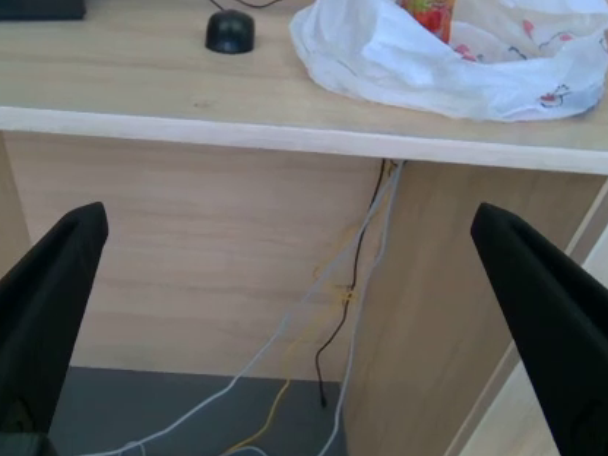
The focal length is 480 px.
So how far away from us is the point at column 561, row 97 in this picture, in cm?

40.5 centimeters

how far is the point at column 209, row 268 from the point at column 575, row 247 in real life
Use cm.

72.5 centimeters

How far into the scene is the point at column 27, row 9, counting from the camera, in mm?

501 millimeters

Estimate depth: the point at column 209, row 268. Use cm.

101.9 centimeters

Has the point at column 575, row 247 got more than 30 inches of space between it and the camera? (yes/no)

no

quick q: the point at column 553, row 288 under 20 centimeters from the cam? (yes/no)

yes

